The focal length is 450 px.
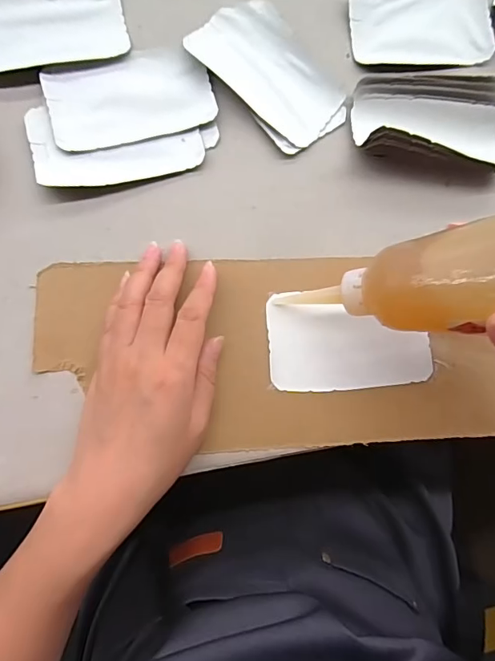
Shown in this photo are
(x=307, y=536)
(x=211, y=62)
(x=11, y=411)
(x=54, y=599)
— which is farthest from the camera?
(x=307, y=536)

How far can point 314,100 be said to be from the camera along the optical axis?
0.341m

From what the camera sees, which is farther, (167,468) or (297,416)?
(297,416)

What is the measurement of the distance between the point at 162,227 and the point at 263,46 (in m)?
0.162

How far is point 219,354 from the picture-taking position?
309mm

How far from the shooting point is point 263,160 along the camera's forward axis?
1.097 feet

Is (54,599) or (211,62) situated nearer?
(54,599)

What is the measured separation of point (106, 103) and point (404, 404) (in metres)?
0.310

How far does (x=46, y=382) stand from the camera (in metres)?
0.301

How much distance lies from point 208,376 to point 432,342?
169 mm

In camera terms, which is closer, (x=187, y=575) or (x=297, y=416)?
(x=297, y=416)

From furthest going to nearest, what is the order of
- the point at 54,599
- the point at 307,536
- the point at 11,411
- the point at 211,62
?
the point at 307,536 → the point at 211,62 → the point at 11,411 → the point at 54,599

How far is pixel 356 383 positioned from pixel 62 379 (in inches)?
7.99

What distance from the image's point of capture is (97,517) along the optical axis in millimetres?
258

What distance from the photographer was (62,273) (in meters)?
0.313

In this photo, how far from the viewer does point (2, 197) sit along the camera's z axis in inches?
12.17

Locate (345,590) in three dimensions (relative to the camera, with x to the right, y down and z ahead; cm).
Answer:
(7.7, 20.3, 35.5)

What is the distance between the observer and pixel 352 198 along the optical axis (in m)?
0.340

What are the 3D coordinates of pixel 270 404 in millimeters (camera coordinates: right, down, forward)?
(16, 52, 314)

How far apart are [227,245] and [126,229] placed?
0.074 m

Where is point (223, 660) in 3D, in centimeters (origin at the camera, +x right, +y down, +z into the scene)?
(-1.5, 19.8, 27.5)

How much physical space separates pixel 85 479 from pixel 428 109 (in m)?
0.356

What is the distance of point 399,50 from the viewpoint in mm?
357
